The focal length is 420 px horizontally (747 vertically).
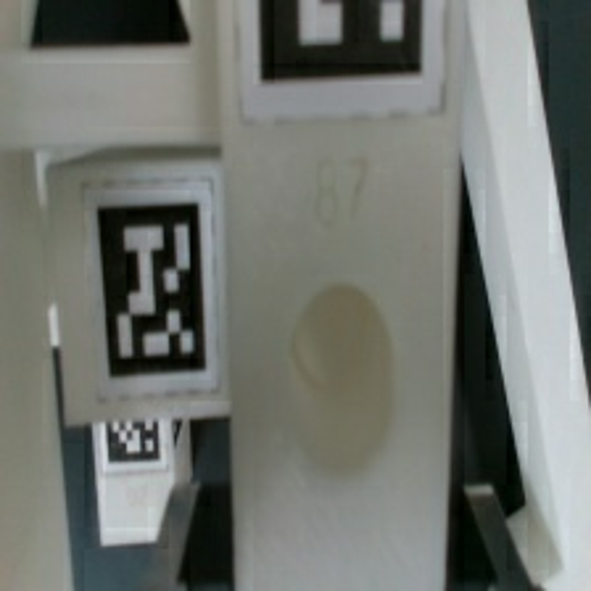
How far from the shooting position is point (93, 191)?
0.267 feet

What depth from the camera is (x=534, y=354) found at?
0.16 metres

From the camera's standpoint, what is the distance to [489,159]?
6.08 inches

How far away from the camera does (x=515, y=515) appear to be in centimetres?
19.8

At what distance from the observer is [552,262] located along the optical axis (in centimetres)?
15.7

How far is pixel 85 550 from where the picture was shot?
7.82 inches

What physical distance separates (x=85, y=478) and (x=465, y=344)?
0.586 ft

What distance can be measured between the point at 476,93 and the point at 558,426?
82 mm

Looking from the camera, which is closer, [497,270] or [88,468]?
[497,270]

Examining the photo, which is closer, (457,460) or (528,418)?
(528,418)

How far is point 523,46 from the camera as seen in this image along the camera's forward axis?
146 millimetres

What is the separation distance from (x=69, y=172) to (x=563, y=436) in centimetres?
17.9

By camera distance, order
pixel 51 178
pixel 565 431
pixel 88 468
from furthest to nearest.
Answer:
pixel 88 468 → pixel 565 431 → pixel 51 178

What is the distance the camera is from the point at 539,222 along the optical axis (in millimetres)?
155

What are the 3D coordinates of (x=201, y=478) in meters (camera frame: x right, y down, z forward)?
(-0.046, 0.050, 0.196)

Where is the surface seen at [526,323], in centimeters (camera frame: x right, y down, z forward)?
(8.7, 0.7, 16.0)

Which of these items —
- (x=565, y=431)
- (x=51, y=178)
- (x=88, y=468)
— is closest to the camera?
(x=51, y=178)

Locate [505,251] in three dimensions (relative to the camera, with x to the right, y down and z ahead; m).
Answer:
(0.078, -0.008, 0.159)

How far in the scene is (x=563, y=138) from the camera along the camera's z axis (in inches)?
7.11

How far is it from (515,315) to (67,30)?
188 millimetres

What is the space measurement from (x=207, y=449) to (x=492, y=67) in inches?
5.81

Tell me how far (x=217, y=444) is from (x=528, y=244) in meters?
0.14

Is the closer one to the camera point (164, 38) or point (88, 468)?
point (164, 38)
